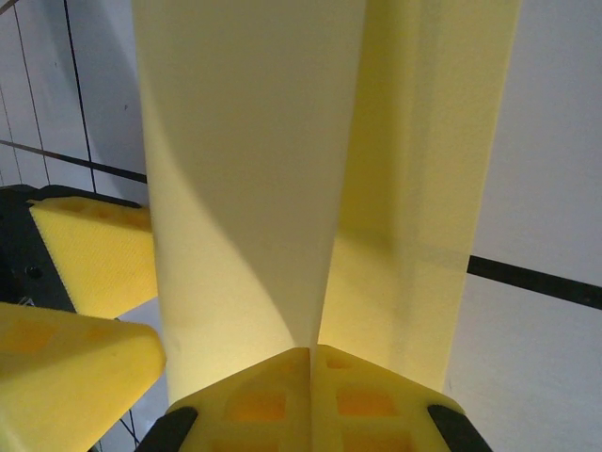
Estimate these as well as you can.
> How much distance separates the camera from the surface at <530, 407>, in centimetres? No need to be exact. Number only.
7
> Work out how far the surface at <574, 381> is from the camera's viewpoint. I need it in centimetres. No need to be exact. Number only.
7
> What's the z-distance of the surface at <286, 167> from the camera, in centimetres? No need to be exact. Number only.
10
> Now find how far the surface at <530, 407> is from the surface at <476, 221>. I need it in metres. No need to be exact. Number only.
0.04
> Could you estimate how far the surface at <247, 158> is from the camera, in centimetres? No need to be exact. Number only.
10
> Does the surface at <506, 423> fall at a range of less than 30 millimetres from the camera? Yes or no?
No
